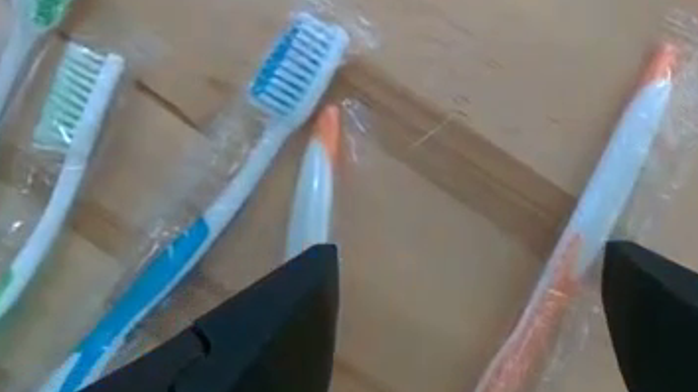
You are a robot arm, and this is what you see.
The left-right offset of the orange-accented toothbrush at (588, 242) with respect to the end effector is four centimetres right.
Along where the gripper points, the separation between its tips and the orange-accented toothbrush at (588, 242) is six centimetres.
